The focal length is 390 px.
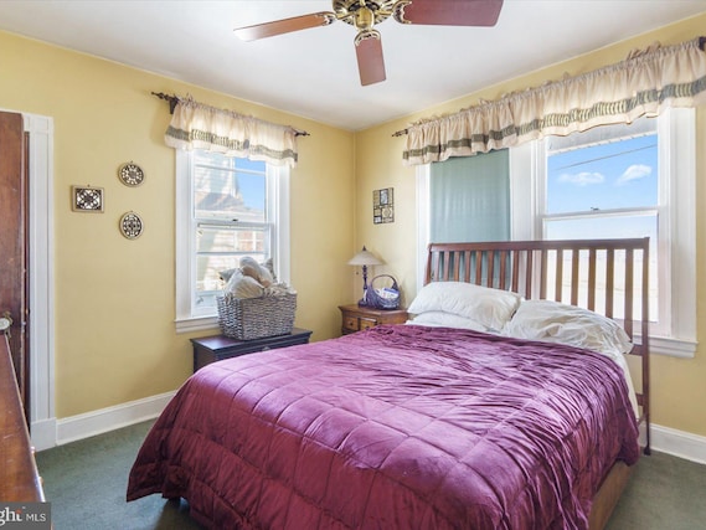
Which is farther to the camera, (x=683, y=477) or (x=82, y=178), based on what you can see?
(x=82, y=178)

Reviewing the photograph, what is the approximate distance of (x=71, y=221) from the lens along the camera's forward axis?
2.63 meters

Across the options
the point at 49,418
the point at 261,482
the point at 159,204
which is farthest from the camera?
the point at 159,204

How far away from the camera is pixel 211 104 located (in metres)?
3.26

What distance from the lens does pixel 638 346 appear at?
237cm

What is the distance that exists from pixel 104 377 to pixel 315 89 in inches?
108

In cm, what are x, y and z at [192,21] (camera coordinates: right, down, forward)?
(-94, -143, 229)

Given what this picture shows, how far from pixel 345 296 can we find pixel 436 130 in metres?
1.94

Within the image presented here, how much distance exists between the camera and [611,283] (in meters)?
2.45

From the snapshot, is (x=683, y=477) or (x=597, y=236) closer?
(x=683, y=477)

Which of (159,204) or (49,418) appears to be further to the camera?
(159,204)

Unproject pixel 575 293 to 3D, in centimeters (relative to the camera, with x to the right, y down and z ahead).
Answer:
(151, 20, 259)

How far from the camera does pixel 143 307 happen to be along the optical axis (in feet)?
9.68

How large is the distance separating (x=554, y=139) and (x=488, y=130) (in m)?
0.49

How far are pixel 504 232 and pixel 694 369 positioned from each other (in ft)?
4.79

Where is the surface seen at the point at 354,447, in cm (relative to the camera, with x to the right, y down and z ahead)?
(0, 53, 113)

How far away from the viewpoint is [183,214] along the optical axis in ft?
10.3

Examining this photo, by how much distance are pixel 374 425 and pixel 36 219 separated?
8.44ft

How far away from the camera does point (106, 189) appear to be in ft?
9.08

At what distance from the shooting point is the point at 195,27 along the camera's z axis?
92.6 inches

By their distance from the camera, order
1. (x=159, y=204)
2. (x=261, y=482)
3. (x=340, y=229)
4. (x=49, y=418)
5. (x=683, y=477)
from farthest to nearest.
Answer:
(x=340, y=229)
(x=159, y=204)
(x=49, y=418)
(x=683, y=477)
(x=261, y=482)

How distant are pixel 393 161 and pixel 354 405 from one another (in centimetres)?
303

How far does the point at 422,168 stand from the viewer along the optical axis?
3.66 m
